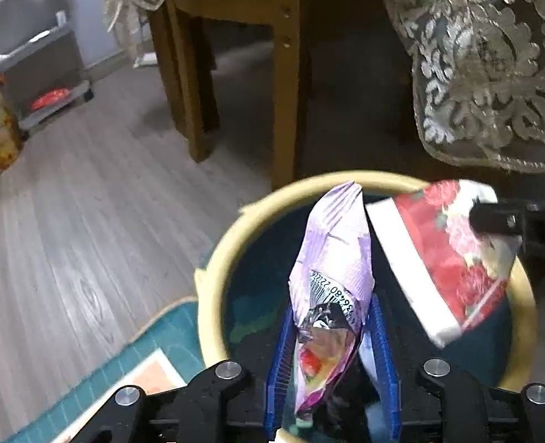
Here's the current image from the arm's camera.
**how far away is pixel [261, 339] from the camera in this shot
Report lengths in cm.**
9.4

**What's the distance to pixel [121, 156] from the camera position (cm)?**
82.9

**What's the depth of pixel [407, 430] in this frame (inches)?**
2.3

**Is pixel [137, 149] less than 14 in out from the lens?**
no

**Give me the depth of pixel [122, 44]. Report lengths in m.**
0.642

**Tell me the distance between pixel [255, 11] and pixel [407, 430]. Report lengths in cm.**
43.6

